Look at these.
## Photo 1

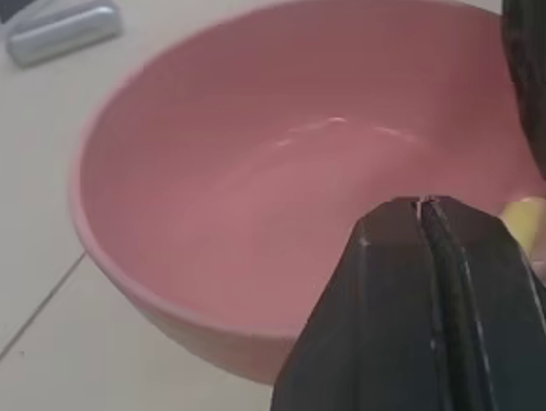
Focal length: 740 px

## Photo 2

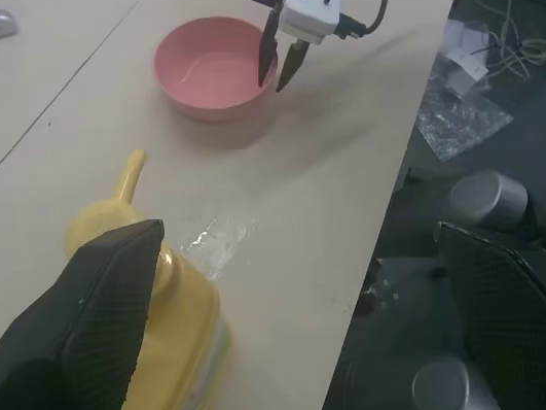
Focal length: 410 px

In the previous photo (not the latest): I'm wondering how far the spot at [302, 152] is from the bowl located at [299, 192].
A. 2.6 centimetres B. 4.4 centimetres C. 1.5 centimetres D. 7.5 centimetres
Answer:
C
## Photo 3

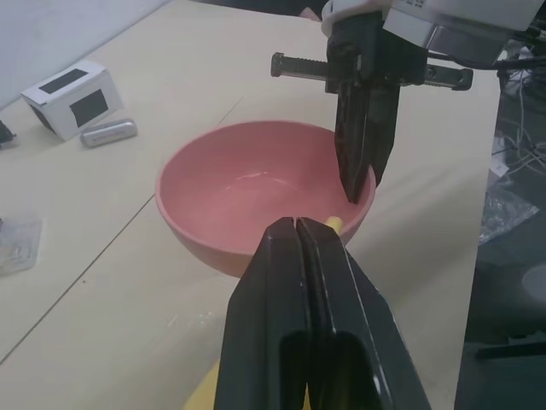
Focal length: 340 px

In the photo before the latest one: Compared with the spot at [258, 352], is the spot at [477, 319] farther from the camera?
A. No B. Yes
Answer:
A
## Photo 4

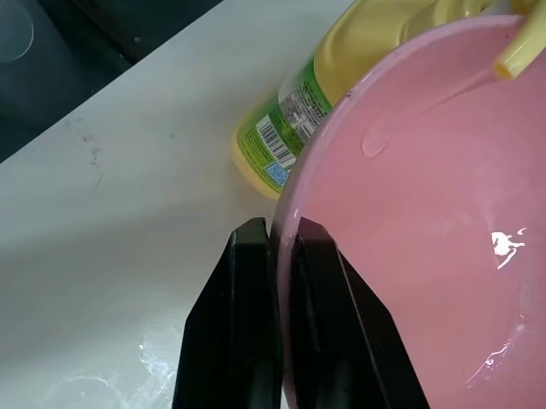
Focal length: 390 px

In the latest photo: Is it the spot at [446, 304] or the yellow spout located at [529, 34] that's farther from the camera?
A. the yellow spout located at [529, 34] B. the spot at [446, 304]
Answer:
B
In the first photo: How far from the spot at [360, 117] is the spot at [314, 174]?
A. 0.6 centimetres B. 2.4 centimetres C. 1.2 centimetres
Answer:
B
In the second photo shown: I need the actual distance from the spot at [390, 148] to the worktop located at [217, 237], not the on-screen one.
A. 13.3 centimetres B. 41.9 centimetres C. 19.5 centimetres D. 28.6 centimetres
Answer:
C
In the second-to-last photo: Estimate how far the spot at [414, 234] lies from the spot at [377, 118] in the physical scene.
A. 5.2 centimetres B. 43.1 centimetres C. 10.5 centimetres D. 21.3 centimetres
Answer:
D
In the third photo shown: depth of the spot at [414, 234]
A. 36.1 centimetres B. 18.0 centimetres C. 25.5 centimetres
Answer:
A
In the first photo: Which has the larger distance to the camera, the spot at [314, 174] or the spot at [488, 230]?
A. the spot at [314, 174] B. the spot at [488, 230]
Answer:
A
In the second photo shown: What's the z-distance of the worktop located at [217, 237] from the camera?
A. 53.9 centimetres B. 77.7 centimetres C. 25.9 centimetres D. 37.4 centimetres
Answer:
D
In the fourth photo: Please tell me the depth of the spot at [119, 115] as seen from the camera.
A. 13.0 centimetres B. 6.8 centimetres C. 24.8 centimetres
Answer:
C
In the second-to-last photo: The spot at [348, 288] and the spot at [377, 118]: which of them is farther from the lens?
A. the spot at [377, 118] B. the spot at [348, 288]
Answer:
A
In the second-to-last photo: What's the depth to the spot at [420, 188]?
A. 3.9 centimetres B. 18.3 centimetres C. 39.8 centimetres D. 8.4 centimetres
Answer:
C
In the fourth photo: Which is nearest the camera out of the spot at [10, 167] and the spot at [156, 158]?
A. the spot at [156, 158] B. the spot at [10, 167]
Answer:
B
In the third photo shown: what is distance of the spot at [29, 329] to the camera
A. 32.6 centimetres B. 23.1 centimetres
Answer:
A
